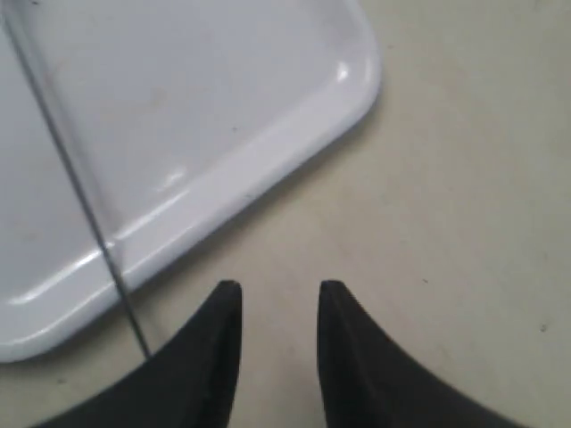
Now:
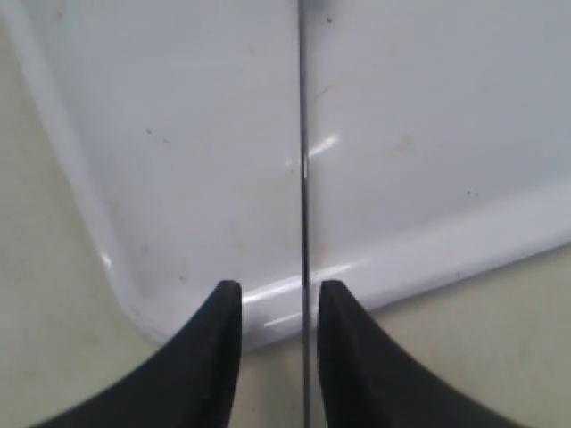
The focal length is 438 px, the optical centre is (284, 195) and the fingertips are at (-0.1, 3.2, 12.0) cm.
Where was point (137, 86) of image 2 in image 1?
out of view
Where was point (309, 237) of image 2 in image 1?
[92, 206]
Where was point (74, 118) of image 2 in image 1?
out of view
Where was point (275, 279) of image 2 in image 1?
[73, 258]
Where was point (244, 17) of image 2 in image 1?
out of view
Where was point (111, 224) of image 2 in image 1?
out of view
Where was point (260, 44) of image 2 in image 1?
out of view
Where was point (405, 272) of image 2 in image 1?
[201, 208]
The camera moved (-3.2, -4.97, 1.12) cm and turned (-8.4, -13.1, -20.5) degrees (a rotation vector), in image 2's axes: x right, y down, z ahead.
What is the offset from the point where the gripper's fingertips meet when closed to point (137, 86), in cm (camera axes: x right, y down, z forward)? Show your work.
Match in image 1: out of view, so can't triangulate
Estimated depth: about 13.5 cm
Right of the camera = (x - centre x) * depth / focal length = (137 - 284) * 13.5 / 438 = -4.5 cm
Down from the camera = (y - centre y) * depth / focal length = (86 - 195) * 13.5 / 438 = -3.4 cm
From the fingertips = (right, down, depth) - fingertips = (-4.5, -3.4, 13.5) - (-0.1, 3.2, 12.0) = (-4.4, -6.6, 1.5) cm
Would closing now pinch that exact spot? no
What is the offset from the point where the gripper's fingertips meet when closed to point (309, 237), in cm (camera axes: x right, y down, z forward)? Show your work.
Match in image 1: (92, 206)
Lens distortion: small
Without the rotation = (92, 206) rotated by (8.4, 13.1, 20.5) degrees = (217, 96)
Parallax in y = 96 - 237 = -141 px
Pixels from centre = 96 - 195 = -99 px
Depth = (focal length * move down - pixels from centre * move ahead) / parallax = (438 * (-4.97) - (-99) * 1.12) / (-141) = (-2176.86 - (-110.88)) / (-141) = -2065.98 / (-141) = 14.7 cm
Right of the camera = (x - centre x) * depth / focal length = (309 - 284) * 14.7 / 438 = 0.8 cm
Down from the camera = (y - centre y) * depth / focal length = (237 - 195) * 14.7 / 438 = 1.4 cm
From the fingertips = (right, down, depth) - fingertips = (0.8, 1.4, 14.7) - (-0.1, 3.2, 12.0) = (0.9, -1.8, 2.7) cm
Would closing now pinch that exact spot? no
